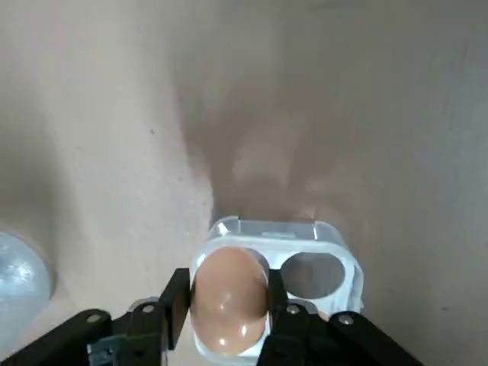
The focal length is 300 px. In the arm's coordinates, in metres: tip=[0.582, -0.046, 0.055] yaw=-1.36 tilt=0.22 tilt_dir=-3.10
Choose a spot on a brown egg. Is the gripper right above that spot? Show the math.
Brown egg: pixel (228, 284)
Where the gripper would land: (229, 283)
Error right in the image ≈ 0.001 m
Error up in the image ≈ 0.011 m
Image right, in the arm's axes = (cos(yaw), sin(yaw)) = (cos(-1.36), sin(-1.36)) = (0.209, -0.978)
Image up, in the arm's axes = (-sin(yaw), cos(yaw)) = (0.978, 0.209)
Move = error right × image right + error up × image up = 0.001 × (0.209, -0.978) + 0.011 × (0.978, 0.209) = (0.011, 0.001) m
Target = tip + move = (0.582, -0.046) + (0.011, 0.001) = (0.593, -0.045) m
Distance to move = √(0.011² + 0.001²) = 0.011 m
Lined up (within 0.02 m)? 0.011 < 0.02, so yes
